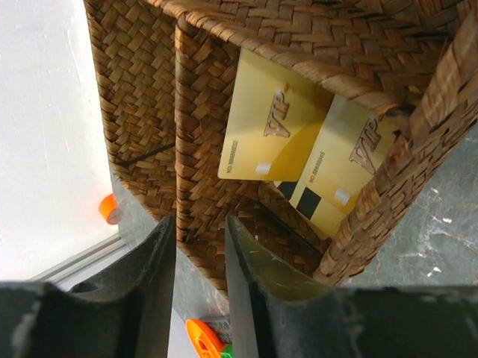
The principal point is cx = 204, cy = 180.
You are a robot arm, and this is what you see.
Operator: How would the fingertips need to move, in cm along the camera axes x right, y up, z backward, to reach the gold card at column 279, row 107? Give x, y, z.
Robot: (4.2, 5.7, -2.4)
